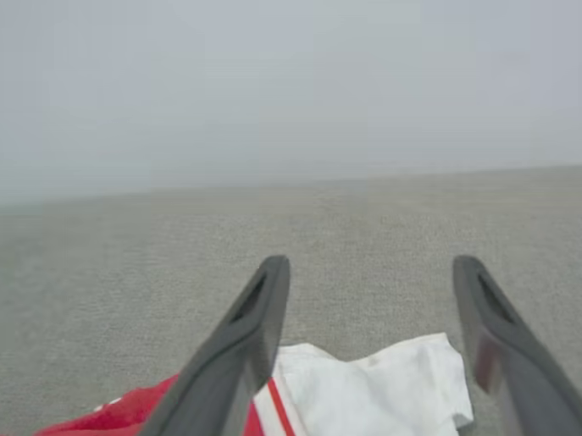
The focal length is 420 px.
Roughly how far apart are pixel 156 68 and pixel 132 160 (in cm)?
15.7

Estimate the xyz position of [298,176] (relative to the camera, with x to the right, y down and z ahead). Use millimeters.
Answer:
(13, -64, 646)

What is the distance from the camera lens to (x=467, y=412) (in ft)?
0.616

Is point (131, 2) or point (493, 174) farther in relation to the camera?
point (131, 2)

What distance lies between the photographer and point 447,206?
1.141 feet

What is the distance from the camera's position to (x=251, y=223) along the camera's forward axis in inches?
15.23

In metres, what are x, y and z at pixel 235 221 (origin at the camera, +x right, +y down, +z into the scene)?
(-0.050, 0.003, 0.393)

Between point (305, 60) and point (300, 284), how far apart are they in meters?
0.357

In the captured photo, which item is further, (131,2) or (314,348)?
(131,2)

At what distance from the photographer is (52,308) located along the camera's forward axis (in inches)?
13.31

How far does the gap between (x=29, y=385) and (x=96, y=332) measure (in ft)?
0.156

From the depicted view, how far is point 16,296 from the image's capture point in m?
0.361

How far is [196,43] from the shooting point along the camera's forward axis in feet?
1.871

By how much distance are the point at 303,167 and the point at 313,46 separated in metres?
0.170

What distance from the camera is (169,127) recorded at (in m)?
0.647

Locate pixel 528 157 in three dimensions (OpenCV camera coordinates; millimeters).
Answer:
(337, -89, 548)

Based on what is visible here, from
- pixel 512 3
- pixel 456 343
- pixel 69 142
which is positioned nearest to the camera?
pixel 456 343

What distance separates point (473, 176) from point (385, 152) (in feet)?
0.694

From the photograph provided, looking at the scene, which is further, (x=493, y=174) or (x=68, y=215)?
(x=68, y=215)

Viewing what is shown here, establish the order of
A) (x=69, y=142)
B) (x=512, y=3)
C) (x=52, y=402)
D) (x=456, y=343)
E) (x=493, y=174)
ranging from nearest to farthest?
(x=456, y=343) → (x=52, y=402) → (x=493, y=174) → (x=512, y=3) → (x=69, y=142)

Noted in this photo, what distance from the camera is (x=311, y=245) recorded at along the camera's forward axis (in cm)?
33.5

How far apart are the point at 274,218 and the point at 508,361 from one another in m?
0.319

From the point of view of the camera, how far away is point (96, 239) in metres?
0.418
